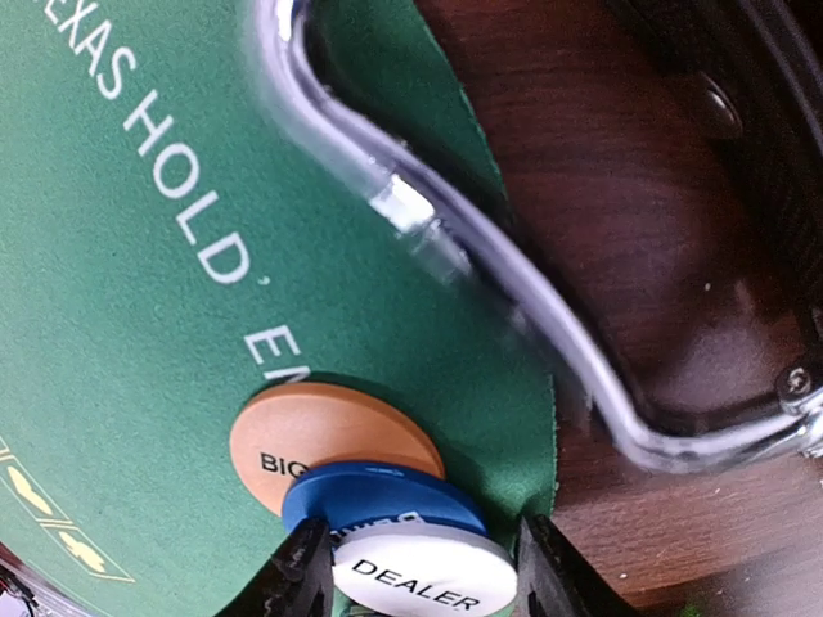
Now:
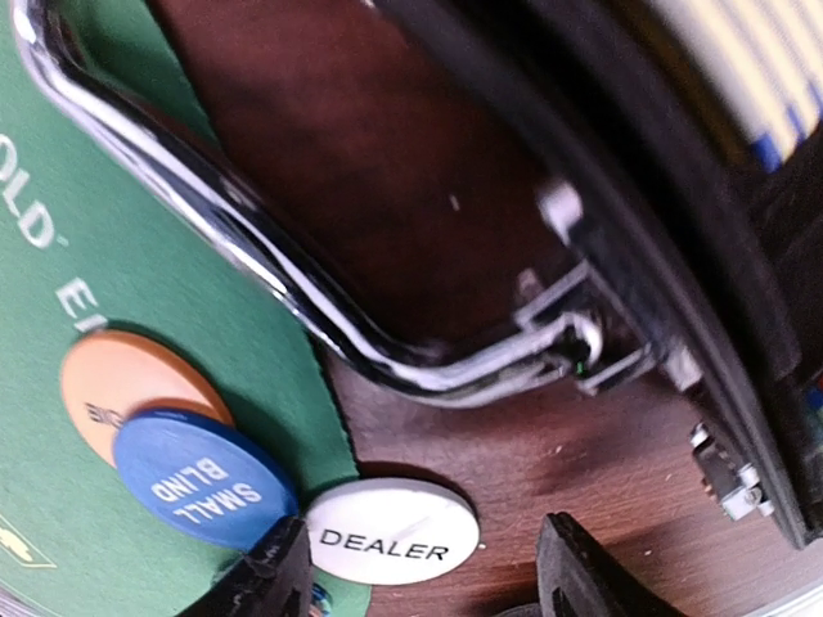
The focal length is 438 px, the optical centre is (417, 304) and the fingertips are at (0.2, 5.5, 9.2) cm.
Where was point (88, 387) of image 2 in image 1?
[268, 437]
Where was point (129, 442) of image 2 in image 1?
[309, 494]
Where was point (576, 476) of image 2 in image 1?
[712, 511]
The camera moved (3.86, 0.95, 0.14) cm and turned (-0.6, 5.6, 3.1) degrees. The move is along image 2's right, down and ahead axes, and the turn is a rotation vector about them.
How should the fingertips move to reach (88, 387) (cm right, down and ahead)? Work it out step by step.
Same point in image 1: (268, 437)
Lens distortion: too large to triangulate
Estimated depth ≈ 8.1 cm
Right of the camera ≈ -7.7 cm
Down from the camera ≈ 1.9 cm
Offset = (right, down, depth) − fingertips = (-7.7, 1.9, 8.1) − (0.2, 5.5, 9.2) = (-7.9, -3.6, -1.1) cm
Between the fingers? no
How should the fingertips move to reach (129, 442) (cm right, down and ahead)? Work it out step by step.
Same point in image 1: (309, 494)
Lens distortion: too large to triangulate
Estimated depth ≈ 8.3 cm
Right of the camera ≈ -6.7 cm
Down from the camera ≈ 3.2 cm
Offset = (right, down, depth) − fingertips = (-6.7, 3.2, 8.3) − (0.2, 5.5, 9.2) = (-6.9, -2.3, -0.9) cm
Between the fingers? no
